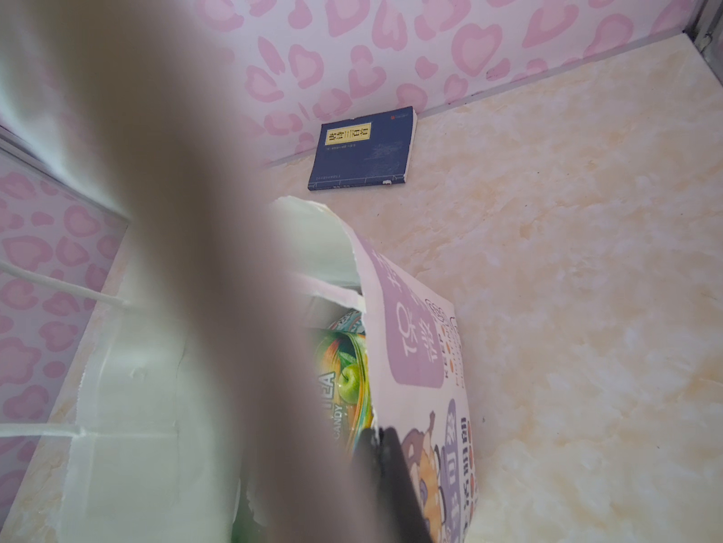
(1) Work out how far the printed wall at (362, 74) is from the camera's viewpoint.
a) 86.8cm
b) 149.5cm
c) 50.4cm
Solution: c)
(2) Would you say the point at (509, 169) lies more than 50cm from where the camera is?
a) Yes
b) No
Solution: b)
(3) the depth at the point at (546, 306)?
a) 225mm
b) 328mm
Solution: b)
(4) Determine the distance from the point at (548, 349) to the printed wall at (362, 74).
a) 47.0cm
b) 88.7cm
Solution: a)
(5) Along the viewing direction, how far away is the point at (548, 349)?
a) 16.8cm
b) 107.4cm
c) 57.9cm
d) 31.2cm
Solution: d)
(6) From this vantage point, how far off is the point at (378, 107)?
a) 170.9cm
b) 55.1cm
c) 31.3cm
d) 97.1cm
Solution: b)
